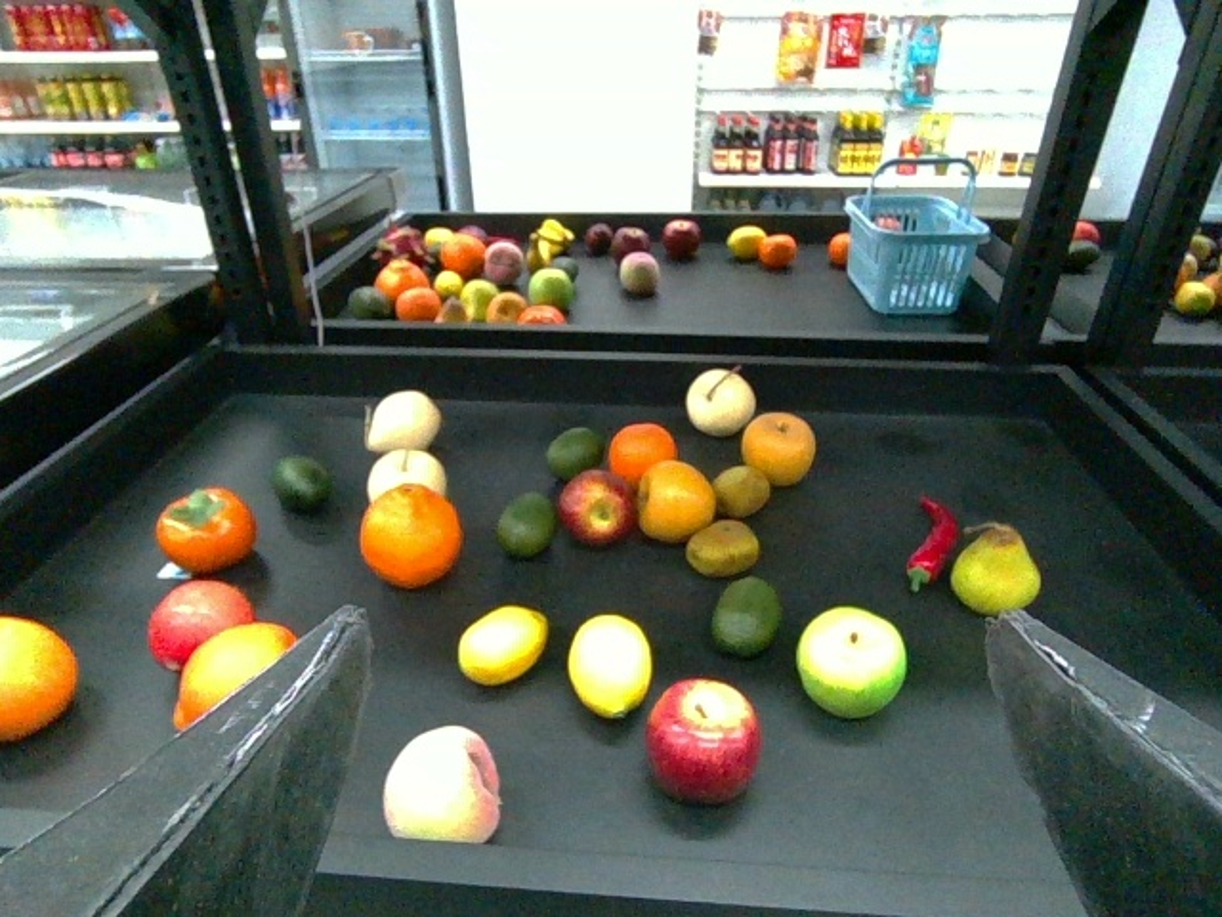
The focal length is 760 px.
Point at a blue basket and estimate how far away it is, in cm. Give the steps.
Pixel: (915, 251)
Endpoints: (853, 239), (990, 234)
Apparent size = √((990 − 853)² + (239 − 234)²) = 137 px
True size ≈ 24.2 cm
Distance from the camera = focal length × true size ÷ apparent size = 760 × 24.2 ÷ 137 = 134.2 cm
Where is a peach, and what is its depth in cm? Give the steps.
Pixel: (443, 784)
Endpoints: (384, 785), (499, 785)
Apparent size = 499 − 384 = 115 px
True size ≈ 7.5 cm
Distance from the camera = focal length × true size ÷ apparent size = 760 × 7.5 ÷ 115 = 49.6 cm
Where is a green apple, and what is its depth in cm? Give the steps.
Pixel: (852, 661)
Endpoints: (812, 700), (889, 623)
Apparent size = √((889 − 812)² + (700 − 623)²) = 109 px
True size ≈ 8.6 cm
Distance from the camera = focal length × true size ÷ apparent size = 760 × 8.6 ÷ 109 = 60.0 cm
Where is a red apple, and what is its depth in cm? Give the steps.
Pixel: (701, 736)
Endpoints: (703, 679), (703, 803)
Apparent size = 803 − 679 = 124 px
True size ≈ 8.3 cm
Distance from the camera = focal length × true size ÷ apparent size = 760 × 8.3 ÷ 124 = 50.9 cm
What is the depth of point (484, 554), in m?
0.788
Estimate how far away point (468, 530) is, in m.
0.824
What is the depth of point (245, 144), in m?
1.002
